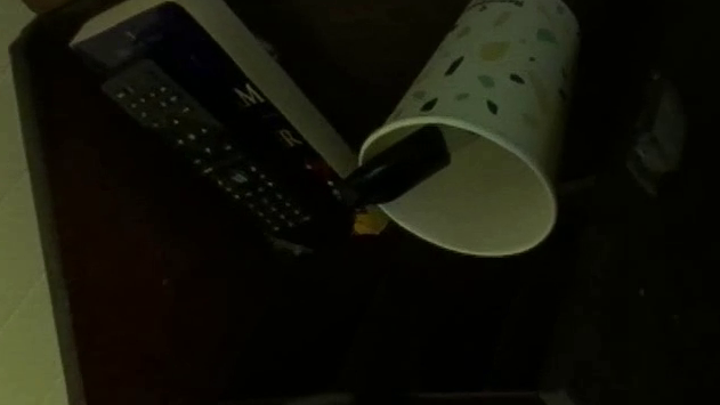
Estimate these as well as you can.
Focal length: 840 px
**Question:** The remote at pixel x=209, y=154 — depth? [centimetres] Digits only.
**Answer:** 51.5

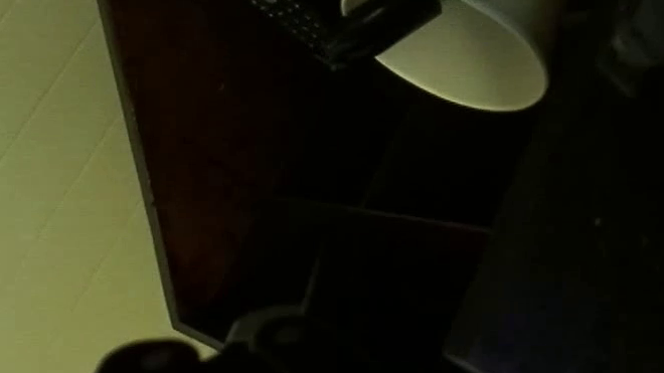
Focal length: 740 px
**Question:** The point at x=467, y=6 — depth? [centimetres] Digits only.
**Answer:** 30.7

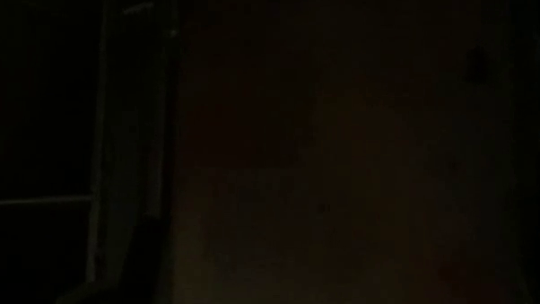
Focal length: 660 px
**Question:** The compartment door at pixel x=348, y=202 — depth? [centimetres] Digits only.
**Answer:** 20.8

